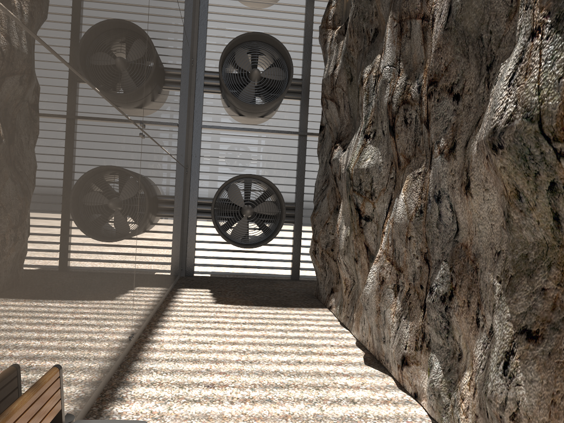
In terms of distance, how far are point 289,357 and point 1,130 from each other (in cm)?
432

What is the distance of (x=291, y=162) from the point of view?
1188 cm

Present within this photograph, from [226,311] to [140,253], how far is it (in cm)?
259

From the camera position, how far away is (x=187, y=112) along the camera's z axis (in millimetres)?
10849

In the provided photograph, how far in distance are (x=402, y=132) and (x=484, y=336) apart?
8.24 feet

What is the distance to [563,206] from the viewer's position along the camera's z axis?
107 inches

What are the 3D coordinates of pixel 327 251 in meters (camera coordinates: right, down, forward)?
(0.83, 0.72, 8.85)

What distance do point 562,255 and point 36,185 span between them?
296cm

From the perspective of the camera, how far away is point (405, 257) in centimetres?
505

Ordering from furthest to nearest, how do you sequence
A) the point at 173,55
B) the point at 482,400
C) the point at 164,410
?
the point at 173,55 > the point at 164,410 > the point at 482,400

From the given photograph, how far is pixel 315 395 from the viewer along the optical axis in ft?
15.0

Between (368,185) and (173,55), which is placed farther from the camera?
(173,55)

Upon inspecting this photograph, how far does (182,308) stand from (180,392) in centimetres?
369

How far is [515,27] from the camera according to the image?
3.37 meters

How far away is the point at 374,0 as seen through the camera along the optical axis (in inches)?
271

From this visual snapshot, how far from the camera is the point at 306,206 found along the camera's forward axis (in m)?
12.1

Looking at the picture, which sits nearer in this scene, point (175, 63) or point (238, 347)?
point (238, 347)

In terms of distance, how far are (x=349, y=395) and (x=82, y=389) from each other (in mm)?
2374

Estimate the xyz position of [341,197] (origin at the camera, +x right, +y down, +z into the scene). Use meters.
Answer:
(1.04, -0.25, 8.58)

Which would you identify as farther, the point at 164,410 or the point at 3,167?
the point at 164,410

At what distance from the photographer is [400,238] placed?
16.8ft

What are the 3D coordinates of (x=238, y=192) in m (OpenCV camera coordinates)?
(-0.97, -0.43, 10.96)

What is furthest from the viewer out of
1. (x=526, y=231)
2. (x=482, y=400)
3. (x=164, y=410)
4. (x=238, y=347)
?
(x=238, y=347)
